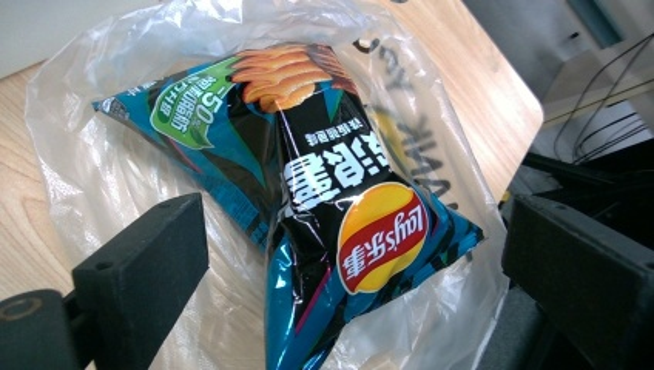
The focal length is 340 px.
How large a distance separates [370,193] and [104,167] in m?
0.150

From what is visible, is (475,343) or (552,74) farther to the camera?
(552,74)

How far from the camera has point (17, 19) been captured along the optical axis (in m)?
0.206

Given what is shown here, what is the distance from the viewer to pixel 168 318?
7.7 centimetres

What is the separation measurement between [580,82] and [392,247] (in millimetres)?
1772

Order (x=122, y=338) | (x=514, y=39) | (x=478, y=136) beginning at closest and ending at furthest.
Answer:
(x=122, y=338)
(x=478, y=136)
(x=514, y=39)

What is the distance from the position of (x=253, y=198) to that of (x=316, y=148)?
70mm

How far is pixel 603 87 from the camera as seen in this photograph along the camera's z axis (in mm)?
1187

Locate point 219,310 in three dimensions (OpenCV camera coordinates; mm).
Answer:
(-69, 81, 215)

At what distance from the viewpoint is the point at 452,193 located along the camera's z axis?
259 mm

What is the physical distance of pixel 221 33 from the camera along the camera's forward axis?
193 mm

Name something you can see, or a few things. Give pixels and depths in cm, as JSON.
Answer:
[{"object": "blue-and-black crisp packet", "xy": [340, 207], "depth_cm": 15.3}]

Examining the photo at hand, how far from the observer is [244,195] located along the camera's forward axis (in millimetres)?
213

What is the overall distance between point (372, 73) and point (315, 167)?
167 mm

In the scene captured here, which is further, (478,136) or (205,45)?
(478,136)

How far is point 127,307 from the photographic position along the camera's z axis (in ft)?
0.201

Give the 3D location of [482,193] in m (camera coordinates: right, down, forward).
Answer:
(0.107, 0.006, 0.230)

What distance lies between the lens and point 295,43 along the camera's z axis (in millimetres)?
211
